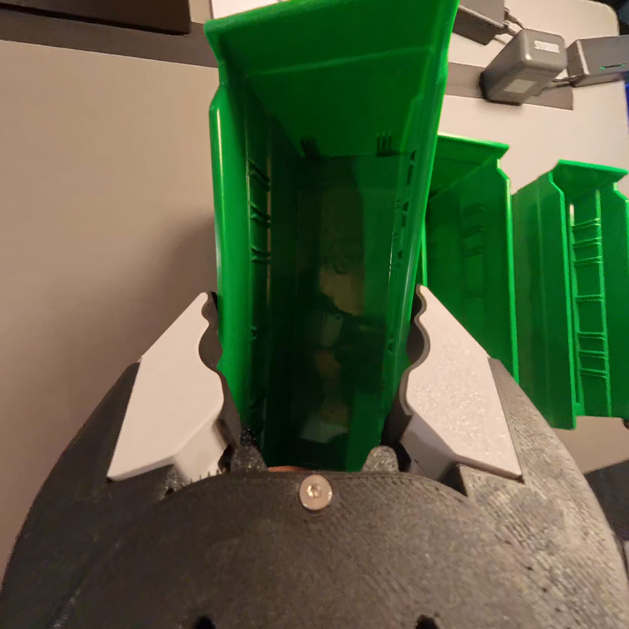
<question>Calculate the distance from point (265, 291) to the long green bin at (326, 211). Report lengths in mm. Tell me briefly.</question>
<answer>That's roughly 86 mm.</answer>
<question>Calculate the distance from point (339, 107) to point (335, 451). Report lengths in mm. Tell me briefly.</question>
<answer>That's roughly 243 mm.</answer>
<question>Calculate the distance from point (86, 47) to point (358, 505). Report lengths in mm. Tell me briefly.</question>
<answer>That's roughly 439 mm.</answer>
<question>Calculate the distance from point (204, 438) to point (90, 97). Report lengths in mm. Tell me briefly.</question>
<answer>That's roughly 374 mm.</answer>
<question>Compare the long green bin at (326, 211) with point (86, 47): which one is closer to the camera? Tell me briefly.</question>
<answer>The long green bin at (326, 211) is in front.</answer>
